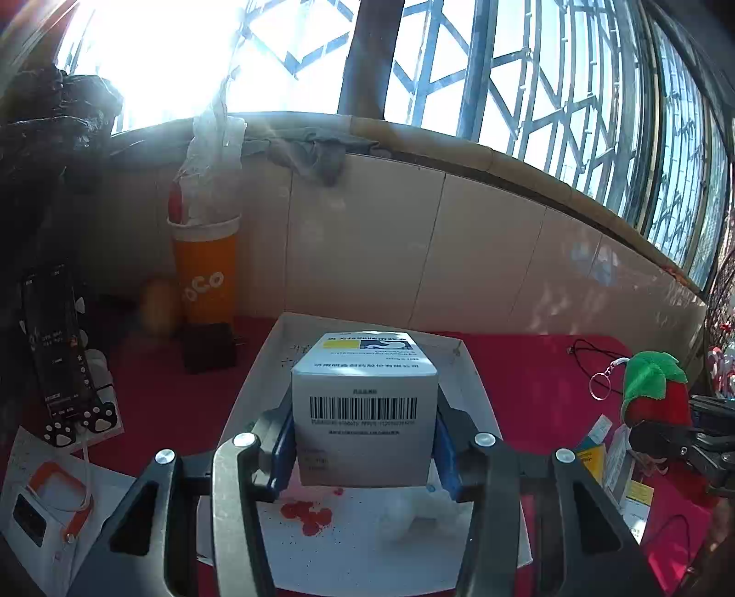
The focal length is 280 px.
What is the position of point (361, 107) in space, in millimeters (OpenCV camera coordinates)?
(-3, -330, 373)

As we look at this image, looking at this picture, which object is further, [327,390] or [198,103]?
[198,103]

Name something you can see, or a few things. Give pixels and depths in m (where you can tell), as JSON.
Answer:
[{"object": "black charger", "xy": [209, 352], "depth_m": 0.286}, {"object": "white medicine box", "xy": [363, 409], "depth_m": 0.089}, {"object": "white tray", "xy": [257, 368], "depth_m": 0.278}, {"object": "white plush toy", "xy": [414, 510], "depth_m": 0.199}, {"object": "chili", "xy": [657, 400]}, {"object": "orange cup", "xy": [207, 276], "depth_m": 0.273}]

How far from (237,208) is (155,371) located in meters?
0.218

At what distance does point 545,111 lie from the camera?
1.551 feet

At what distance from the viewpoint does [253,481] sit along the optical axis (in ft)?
0.217

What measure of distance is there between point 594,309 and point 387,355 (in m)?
0.674

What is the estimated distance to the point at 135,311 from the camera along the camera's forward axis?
1.101 feet

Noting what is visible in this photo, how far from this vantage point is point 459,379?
0.356 metres

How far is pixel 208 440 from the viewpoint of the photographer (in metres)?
0.223

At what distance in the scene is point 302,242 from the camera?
0.361 m

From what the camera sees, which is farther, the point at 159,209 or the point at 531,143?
the point at 531,143

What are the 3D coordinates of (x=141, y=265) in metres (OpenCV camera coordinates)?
(-0.334, -0.068, 0.324)

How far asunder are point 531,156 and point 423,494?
2.408 ft

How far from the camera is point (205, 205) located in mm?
224

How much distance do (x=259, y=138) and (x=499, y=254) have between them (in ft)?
1.275

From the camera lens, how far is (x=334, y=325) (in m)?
0.368

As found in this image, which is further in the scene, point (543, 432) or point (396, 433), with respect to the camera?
point (543, 432)
